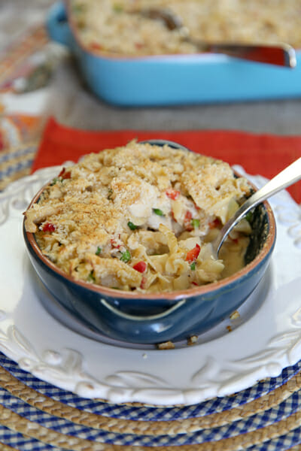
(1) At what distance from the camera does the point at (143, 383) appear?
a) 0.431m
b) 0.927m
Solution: a
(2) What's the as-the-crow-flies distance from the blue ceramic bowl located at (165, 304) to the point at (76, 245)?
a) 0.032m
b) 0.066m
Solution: b
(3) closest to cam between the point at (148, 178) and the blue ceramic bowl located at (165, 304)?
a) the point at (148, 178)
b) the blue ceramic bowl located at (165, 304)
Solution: b
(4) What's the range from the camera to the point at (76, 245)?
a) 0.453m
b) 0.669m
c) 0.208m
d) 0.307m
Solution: a
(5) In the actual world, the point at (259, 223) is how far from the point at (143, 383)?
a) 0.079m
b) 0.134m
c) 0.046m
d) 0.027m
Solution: b
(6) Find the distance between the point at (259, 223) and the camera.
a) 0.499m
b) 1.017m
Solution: a
